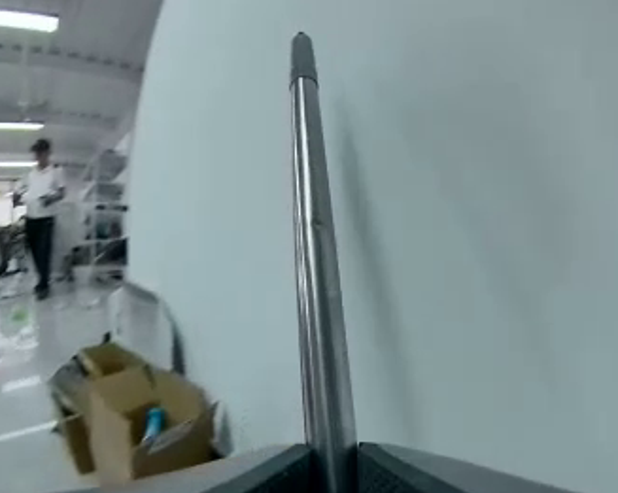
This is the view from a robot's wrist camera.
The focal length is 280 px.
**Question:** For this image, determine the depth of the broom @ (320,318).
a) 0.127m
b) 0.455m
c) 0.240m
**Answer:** a

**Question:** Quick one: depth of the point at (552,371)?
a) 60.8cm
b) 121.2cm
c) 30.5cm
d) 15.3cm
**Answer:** d

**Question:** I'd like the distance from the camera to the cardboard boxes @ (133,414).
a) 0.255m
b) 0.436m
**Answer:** b

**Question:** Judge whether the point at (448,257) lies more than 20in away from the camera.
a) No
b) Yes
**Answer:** a

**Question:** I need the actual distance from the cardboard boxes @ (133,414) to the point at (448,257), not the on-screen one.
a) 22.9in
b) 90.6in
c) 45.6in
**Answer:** a

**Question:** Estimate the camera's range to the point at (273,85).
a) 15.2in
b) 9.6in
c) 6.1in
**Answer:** a

